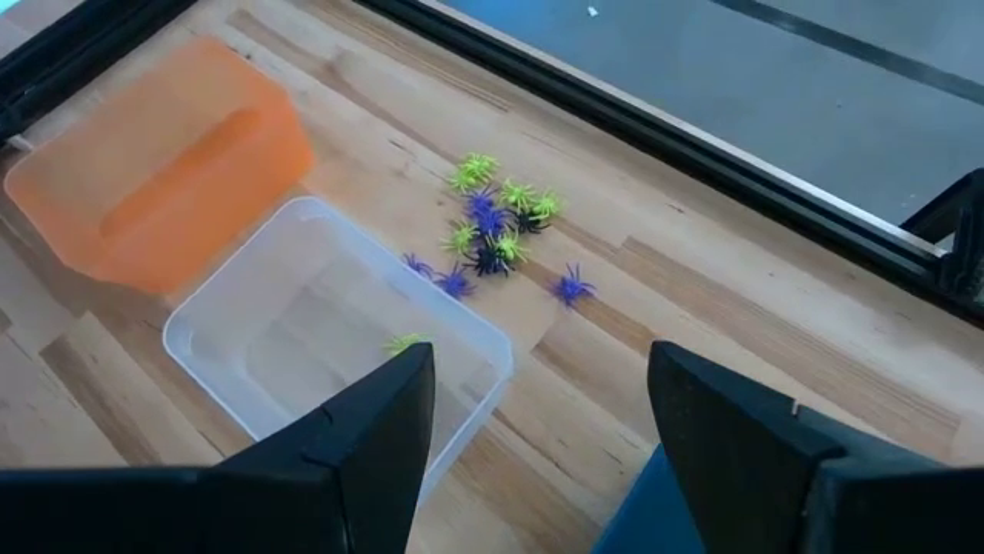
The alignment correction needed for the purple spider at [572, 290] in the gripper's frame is 3.9 cm to the right and 7.6 cm down.
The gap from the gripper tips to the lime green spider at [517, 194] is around 28.6 cm.
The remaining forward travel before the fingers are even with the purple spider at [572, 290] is 22.9 cm.
